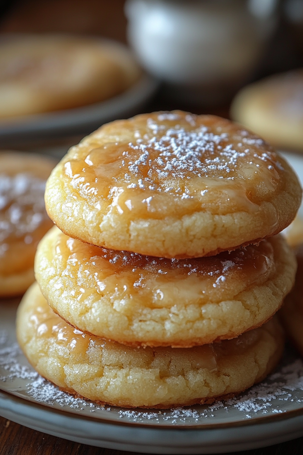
Question: What depth would a depth sensor at the camera report for the round cookie shape located at [142, 364]?
Answer: around 229 mm

Question: What depth would a depth sensor at the camera report for the glazed cookie top located at [163, 290]?
Answer: around 221 mm

Question: What depth would a depth sensor at the camera report for the point at [216, 325]?
Answer: around 220 mm

Question: What depth would a depth sensor at the camera report for the point at [187, 373]?
Answer: around 229 mm

Question: What depth would a depth sensor at the camera report for the point at [52, 202]?
Answer: around 231 mm

Question: What depth would a depth sensor at the camera report for the point at [276, 172]?
Answer: around 237 mm

